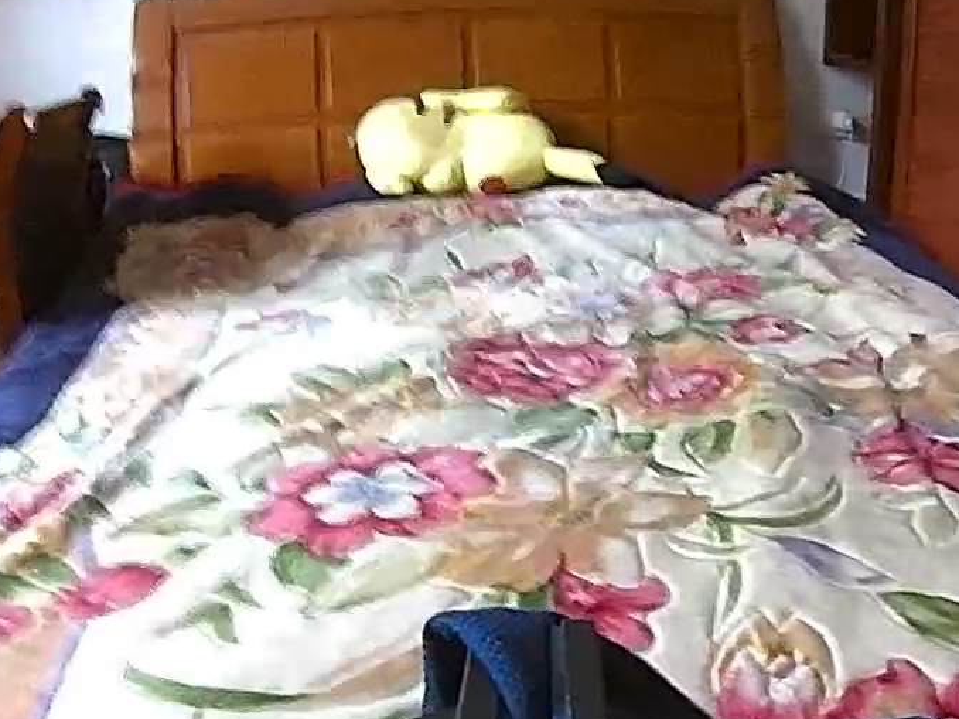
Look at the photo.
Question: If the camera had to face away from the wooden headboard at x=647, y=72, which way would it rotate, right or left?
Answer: Left.

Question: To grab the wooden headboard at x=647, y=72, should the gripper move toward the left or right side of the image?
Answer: Right.

